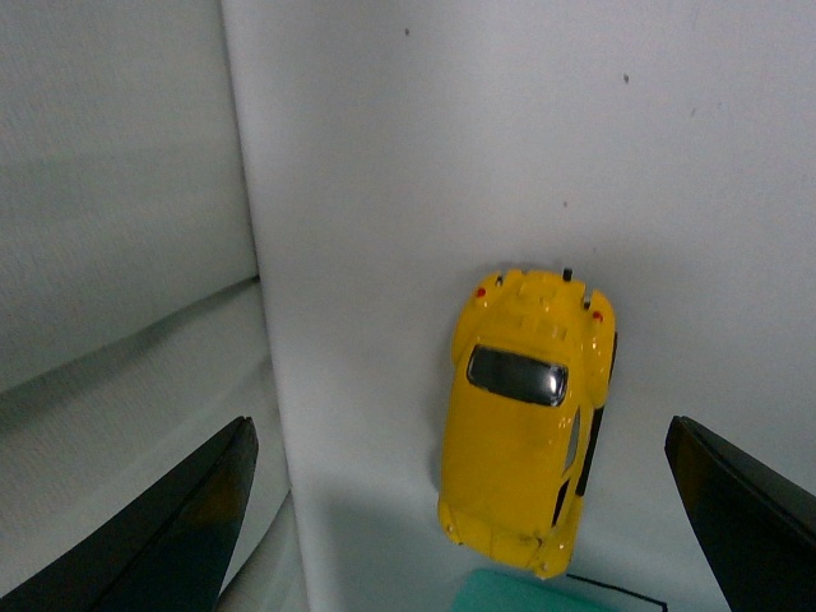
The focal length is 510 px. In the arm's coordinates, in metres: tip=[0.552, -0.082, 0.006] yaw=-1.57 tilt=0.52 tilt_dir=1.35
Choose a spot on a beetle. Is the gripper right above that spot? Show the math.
Beetle: at (523, 427)
Where the gripper would land: (515, 341)
Gap right in the image ~ 0.007 m
Gap up in the image ~ -0.019 m
Image right, in the arm's axes = (cos(yaw), sin(yaw)) = (cos(-1.57), sin(-1.57)) = (0.001, -1.000)
Image up, in the arm's axes = (-sin(yaw), cos(yaw)) = (1.000, 0.001)
Move = gap right * image right + gap up * image up = 0.007 * (0.001, -1.000) + (-0.019) * (1.000, 0.001) = (-0.019, -0.007) m
New position = tip + move = (0.552, -0.082) + (-0.019, -0.007) = (0.533, -0.089) m
Distance to move = sqrt((-0.019)**2 + (-0.007)**2) = 0.02025 m
Lined up (within 0.02 m)? 0.02025 >= 0.02, so no
